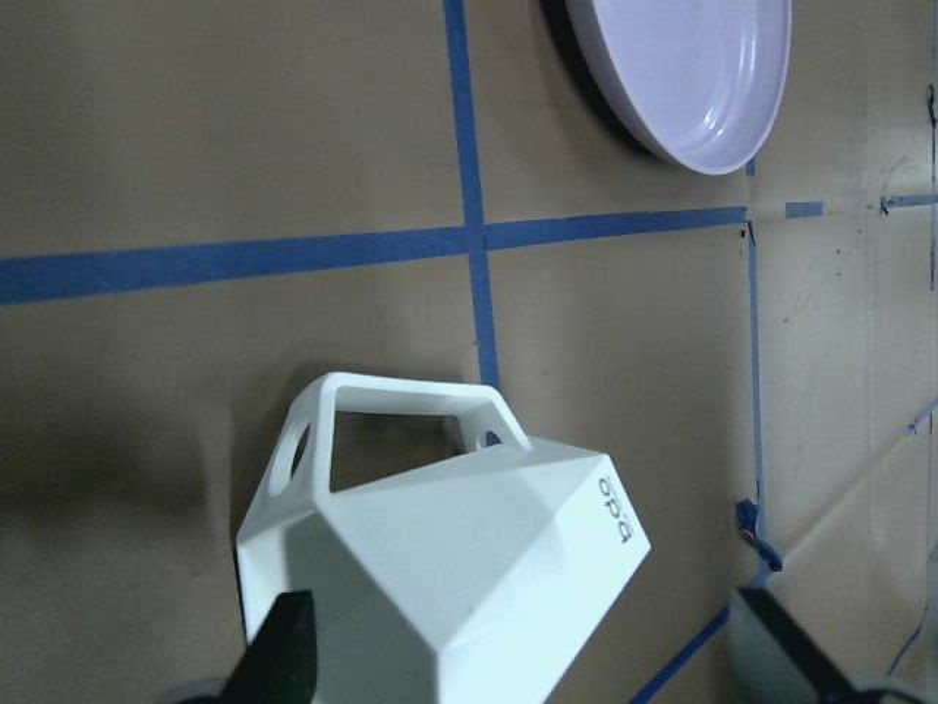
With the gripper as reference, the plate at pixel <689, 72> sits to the right.
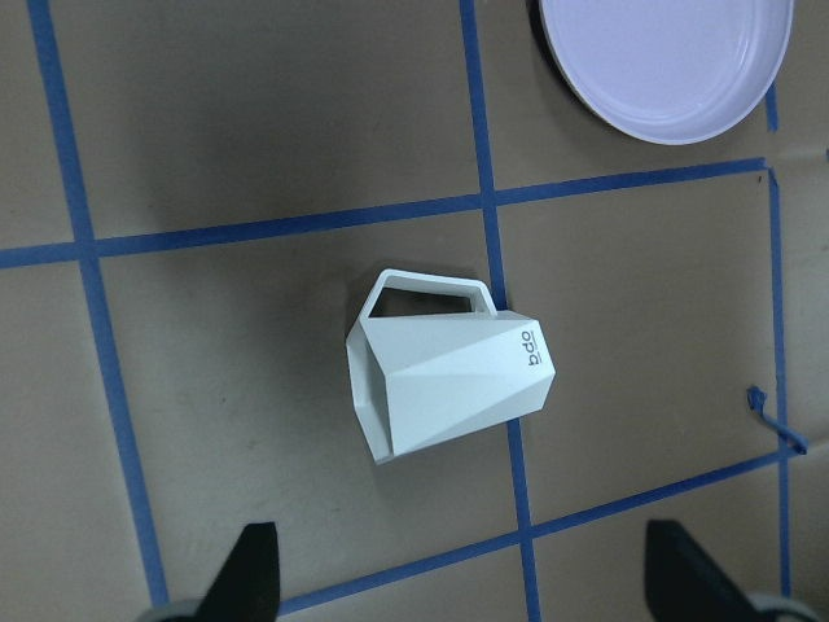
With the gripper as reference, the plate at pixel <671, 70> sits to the right.
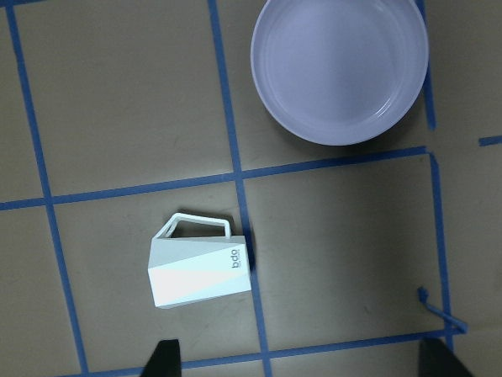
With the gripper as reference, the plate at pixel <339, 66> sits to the right.
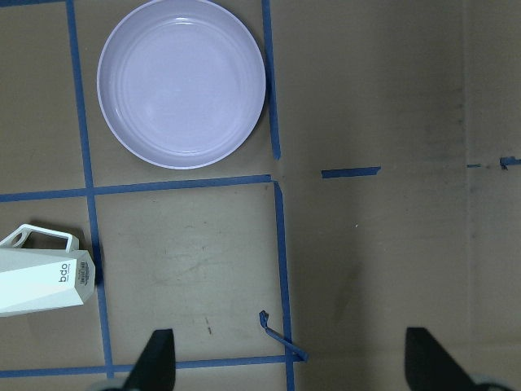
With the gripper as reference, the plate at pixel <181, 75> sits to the left.
